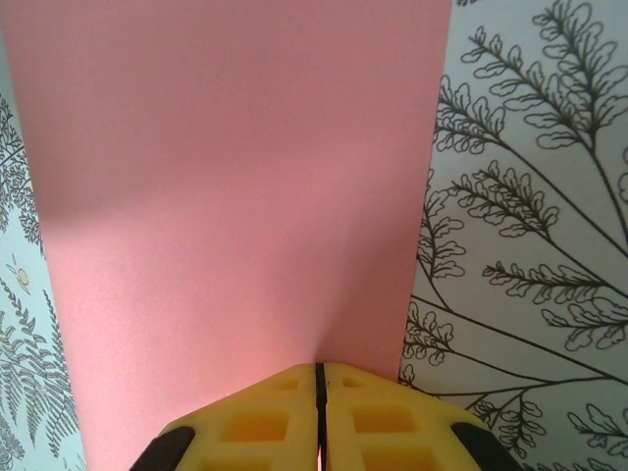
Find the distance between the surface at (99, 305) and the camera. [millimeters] 135 millimeters.
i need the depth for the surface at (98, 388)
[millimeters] 150 millimeters.
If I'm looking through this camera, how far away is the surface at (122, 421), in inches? 5.8 inches.
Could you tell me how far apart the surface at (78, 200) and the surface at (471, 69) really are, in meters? 0.122 meters.
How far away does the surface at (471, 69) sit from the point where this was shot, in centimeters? 6.2 centimeters.
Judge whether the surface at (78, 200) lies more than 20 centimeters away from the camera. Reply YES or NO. NO.
